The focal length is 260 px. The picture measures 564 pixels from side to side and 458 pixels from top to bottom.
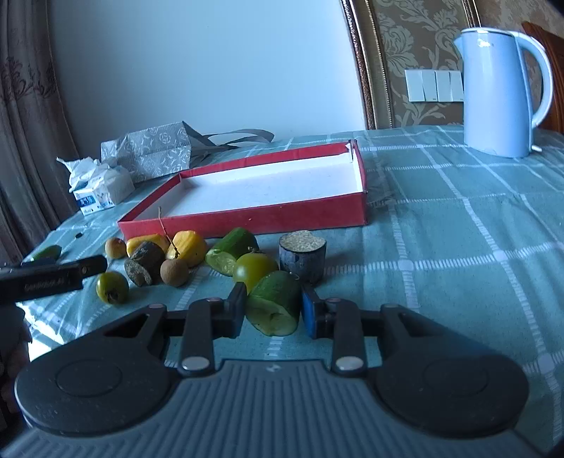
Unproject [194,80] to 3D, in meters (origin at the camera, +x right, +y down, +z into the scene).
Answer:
(-0.260, -0.480, 0.759)

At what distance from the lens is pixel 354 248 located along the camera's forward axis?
0.722ft

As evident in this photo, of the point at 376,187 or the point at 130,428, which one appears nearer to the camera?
the point at 130,428

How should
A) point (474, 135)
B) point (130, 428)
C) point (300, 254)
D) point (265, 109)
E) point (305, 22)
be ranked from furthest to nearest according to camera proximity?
point (265, 109) → point (305, 22) → point (474, 135) → point (300, 254) → point (130, 428)

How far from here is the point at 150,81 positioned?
0.78 metres

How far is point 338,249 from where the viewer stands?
0.736 ft

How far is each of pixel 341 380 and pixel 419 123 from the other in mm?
741

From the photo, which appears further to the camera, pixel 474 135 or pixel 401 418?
pixel 474 135

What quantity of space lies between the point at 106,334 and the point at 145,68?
1.01 meters

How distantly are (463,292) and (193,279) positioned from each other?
22.7cm

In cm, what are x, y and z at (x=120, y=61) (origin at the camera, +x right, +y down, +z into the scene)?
(-59.1, -63.7, 75.2)

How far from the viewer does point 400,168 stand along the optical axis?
345 millimetres

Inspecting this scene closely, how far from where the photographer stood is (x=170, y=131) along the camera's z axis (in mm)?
552

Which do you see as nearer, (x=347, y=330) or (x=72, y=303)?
(x=347, y=330)

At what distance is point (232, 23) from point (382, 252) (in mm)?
808

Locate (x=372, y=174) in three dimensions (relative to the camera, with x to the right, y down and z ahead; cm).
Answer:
(14.0, -7.0, 34.7)

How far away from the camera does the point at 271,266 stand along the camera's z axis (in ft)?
0.61

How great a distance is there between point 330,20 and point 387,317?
0.80 m

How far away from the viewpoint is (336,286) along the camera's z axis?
188 millimetres

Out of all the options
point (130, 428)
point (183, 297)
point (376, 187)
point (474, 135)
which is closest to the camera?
point (130, 428)

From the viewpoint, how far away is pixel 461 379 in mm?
41

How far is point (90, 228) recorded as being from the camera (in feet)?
1.43

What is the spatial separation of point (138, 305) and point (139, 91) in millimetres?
908
